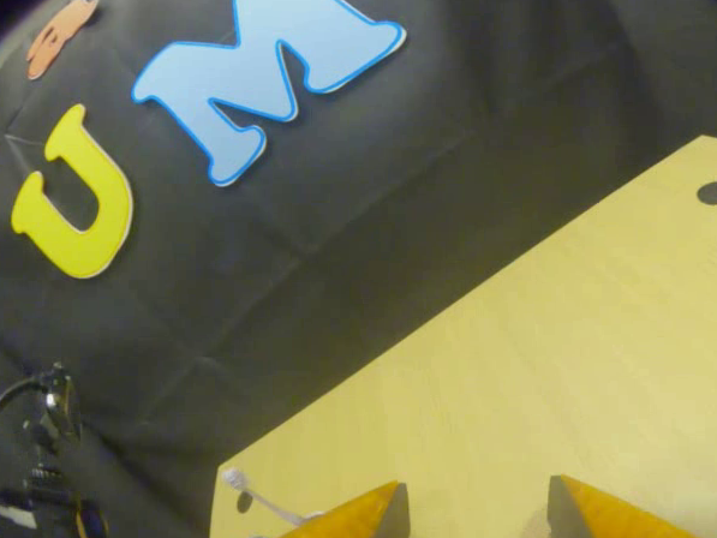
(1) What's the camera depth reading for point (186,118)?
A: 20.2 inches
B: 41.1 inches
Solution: A: 20.2 inches
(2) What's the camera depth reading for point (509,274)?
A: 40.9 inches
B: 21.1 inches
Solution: B: 21.1 inches
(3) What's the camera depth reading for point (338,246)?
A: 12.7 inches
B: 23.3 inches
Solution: B: 23.3 inches
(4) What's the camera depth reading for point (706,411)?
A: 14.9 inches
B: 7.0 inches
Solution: B: 7.0 inches
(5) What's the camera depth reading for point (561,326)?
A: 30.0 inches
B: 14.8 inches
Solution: B: 14.8 inches
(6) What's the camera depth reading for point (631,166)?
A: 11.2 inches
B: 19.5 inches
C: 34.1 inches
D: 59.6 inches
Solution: B: 19.5 inches
